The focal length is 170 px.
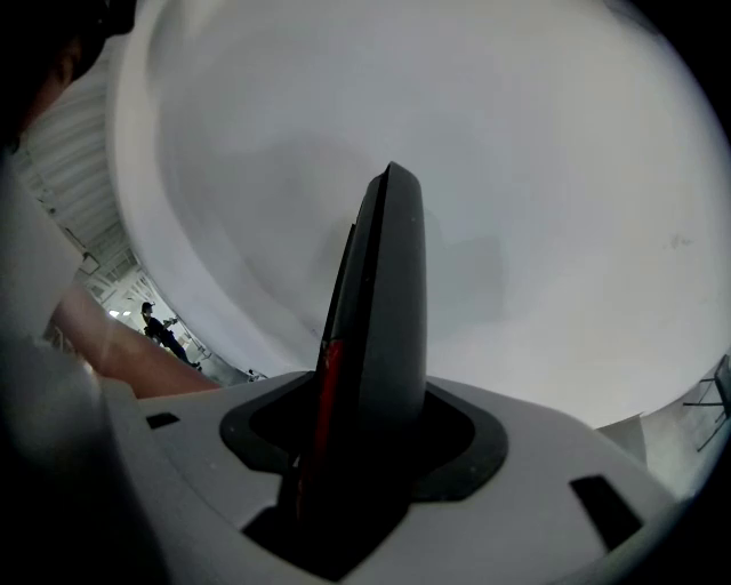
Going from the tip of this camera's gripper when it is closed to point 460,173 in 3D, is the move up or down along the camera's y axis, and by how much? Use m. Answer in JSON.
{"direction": "up", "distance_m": 0.143}

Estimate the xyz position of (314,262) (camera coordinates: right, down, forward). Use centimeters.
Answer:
(-6.7, -3.6, 21.7)

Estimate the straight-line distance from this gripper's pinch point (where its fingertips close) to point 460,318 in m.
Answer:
0.152

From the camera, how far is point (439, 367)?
0.901ft

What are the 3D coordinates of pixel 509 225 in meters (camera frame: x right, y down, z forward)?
(0.121, -0.054, 0.115)

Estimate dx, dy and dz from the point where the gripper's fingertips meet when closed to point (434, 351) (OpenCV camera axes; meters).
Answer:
(0.114, 0.043, 0.145)

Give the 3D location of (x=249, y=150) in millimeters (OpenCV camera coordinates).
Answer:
(-134, -161, 142)

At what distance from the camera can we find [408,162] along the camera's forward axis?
0.116 metres

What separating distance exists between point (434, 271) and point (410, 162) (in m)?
0.104

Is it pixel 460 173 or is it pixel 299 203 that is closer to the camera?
pixel 460 173

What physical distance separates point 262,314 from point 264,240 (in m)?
0.221

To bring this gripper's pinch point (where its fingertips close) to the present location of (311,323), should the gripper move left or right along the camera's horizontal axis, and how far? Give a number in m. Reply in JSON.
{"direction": "left", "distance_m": 0.098}

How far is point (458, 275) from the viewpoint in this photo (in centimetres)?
16.3

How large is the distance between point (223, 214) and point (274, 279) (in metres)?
0.139

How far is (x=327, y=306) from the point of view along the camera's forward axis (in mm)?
268

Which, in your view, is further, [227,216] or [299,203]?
[227,216]

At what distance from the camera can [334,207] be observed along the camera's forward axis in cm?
16.2

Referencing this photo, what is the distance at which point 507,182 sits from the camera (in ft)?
0.317

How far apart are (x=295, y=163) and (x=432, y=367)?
0.353 m

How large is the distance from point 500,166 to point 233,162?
0.936 ft

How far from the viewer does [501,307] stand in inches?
6.47

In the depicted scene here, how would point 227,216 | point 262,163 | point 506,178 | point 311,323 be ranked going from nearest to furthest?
1. point 506,178
2. point 262,163
3. point 227,216
4. point 311,323

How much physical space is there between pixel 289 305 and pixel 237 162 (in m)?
0.241

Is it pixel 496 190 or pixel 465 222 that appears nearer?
pixel 496 190

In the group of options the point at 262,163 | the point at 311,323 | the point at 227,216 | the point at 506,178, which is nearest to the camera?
the point at 506,178

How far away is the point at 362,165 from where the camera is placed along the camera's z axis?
0.128 meters

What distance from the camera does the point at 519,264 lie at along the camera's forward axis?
130 mm
